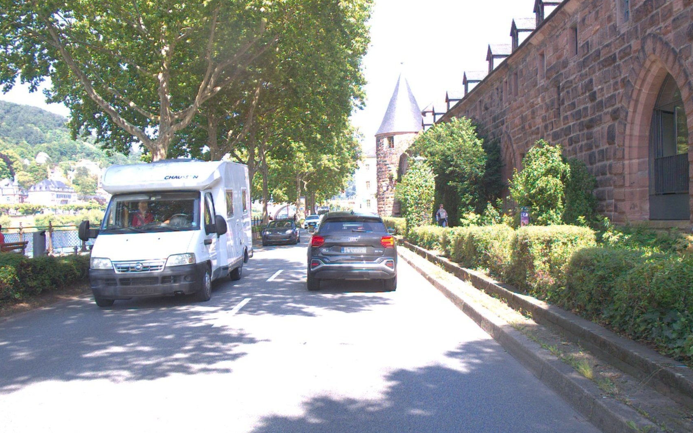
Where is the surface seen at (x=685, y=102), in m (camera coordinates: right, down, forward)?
(8.90, -2.85, 17.11)

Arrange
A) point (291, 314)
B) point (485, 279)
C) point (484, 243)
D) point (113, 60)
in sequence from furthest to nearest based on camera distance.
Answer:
point (113, 60) → point (484, 243) → point (485, 279) → point (291, 314)

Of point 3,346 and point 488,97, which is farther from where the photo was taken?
point 488,97

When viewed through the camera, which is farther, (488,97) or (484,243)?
(488,97)

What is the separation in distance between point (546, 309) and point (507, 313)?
90 centimetres

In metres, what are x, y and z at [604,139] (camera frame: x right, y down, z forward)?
(8.79, -2.51, 22.24)

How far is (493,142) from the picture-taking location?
36309mm

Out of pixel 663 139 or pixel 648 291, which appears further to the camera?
pixel 663 139

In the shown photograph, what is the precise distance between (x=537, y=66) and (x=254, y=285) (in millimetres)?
20504

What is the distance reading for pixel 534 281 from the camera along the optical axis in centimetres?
906

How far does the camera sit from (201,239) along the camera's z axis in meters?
11.9

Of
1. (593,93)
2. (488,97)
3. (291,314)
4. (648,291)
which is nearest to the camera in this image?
(648,291)

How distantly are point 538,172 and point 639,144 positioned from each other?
3.34 m

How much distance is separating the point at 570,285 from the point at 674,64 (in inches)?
492

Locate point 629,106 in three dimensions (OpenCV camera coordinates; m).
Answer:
(8.84, -3.26, 20.40)

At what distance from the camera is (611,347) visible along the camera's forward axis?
592cm

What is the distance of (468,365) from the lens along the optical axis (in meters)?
6.75

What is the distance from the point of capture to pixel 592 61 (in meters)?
23.2

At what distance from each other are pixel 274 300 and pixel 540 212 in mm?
16105

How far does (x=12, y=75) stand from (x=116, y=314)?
2204 centimetres

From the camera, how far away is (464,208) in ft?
119

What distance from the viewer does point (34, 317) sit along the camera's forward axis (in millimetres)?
11032

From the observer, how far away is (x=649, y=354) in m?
5.32
